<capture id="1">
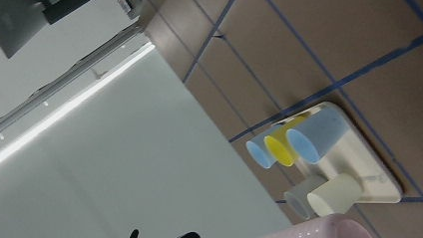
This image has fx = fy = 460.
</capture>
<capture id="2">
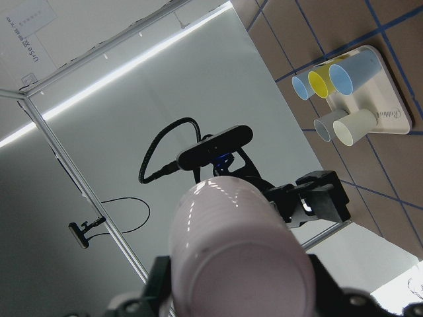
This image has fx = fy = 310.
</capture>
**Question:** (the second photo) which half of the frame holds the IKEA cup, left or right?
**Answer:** Right

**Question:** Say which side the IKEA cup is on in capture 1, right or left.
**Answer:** Right

